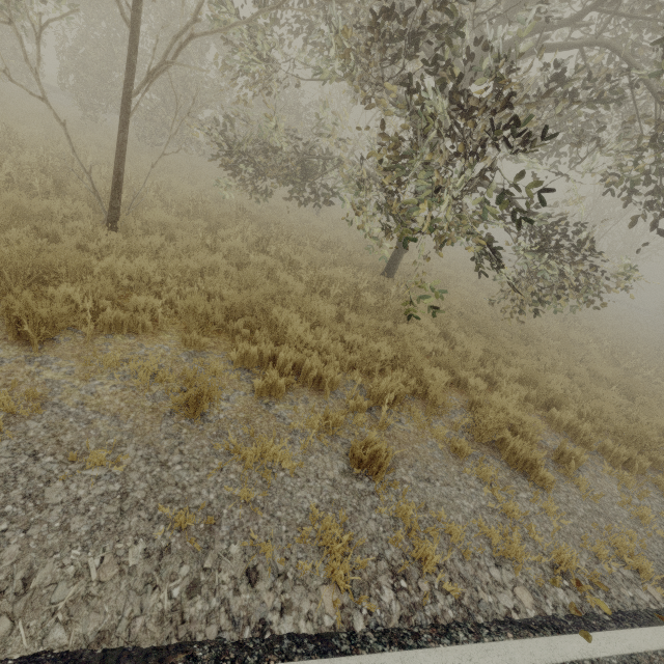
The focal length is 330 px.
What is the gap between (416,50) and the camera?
479 cm

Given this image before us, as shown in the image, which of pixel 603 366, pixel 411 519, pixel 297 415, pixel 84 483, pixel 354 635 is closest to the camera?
pixel 354 635

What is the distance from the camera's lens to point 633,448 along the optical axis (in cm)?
615

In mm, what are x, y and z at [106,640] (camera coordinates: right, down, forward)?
(-1345, 1839, 1979)

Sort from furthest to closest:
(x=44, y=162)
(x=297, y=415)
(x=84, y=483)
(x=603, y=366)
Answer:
(x=603, y=366) > (x=44, y=162) > (x=297, y=415) > (x=84, y=483)

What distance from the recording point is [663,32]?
703 centimetres

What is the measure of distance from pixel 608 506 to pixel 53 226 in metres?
10.2

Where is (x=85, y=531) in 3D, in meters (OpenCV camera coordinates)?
(-1.80, 1.46, 2.43)

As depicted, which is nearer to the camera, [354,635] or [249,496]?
[354,635]

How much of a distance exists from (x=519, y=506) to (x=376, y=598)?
102 inches

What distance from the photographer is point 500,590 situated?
3.16m

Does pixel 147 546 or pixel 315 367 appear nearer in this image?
pixel 147 546

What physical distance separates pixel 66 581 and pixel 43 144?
36.8ft

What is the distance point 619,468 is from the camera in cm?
594

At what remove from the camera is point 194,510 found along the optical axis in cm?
283

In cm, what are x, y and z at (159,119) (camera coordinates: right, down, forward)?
(-727, -893, 1398)

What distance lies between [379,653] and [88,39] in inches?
836

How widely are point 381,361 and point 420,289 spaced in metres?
6.64

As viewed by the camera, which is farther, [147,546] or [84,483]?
[84,483]

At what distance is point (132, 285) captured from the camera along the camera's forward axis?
17.3 ft

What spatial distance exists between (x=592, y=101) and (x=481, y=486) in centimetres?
688

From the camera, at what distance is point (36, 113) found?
44.2 ft

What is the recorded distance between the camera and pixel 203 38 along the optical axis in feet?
48.6
